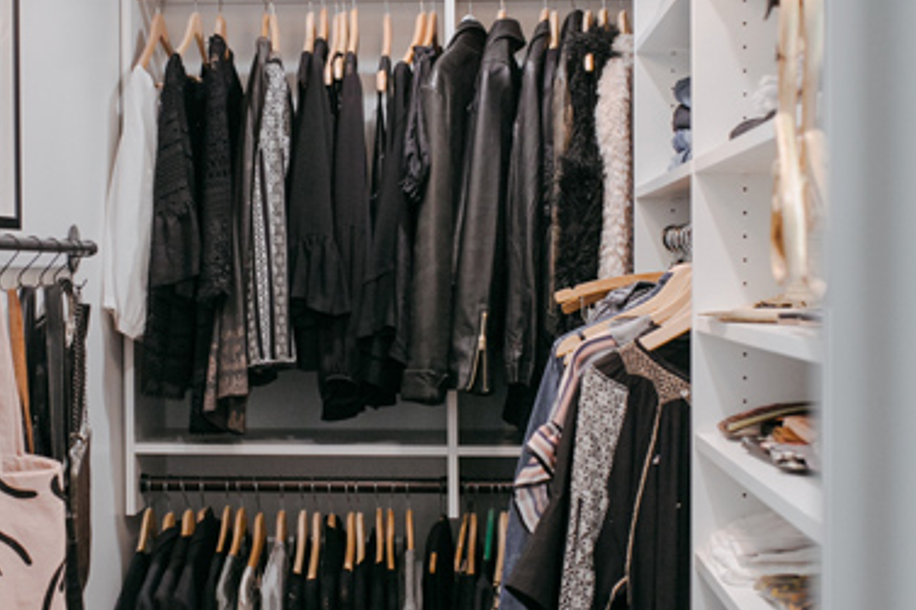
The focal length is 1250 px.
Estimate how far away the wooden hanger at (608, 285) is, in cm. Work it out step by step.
Edges: (554, 302), (665, 271)
Actual span ≈ 19.9 cm
Span in the image = sqrt((665 - 554)^2 + (302 - 271)^2) = 115 px
Depth = focal length * actual span / span in the image = 1250 * 19.9 / 115 = 216.3 cm
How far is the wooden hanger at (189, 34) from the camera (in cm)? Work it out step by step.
Edges: (198, 10), (181, 57)
Actual span ≈ 10.2 cm
Span in the image = sqrt((198 - 181)^2 + (57 - 10)^2) = 50 px
Depth = focal length * actual span / span in the image = 1250 * 10.2 / 50 = 255.0 cm
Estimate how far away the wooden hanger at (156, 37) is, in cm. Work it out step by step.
Edges: (163, 16), (144, 69)
Actual span ≈ 11.8 cm
Span in the image = sqrt((163 - 144)^2 + (69 - 16)^2) = 56 px
Depth = focal length * actual span / span in the image = 1250 * 11.8 / 56 = 263.4 cm
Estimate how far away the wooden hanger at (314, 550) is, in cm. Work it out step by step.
Edges: (318, 512), (312, 581)
Actual span ≈ 14.1 cm
Span in the image = sqrt((318 - 312)^2 + (581 - 512)^2) = 69 px
Depth = focal length * actual span / span in the image = 1250 * 14.1 / 69 = 255.4 cm
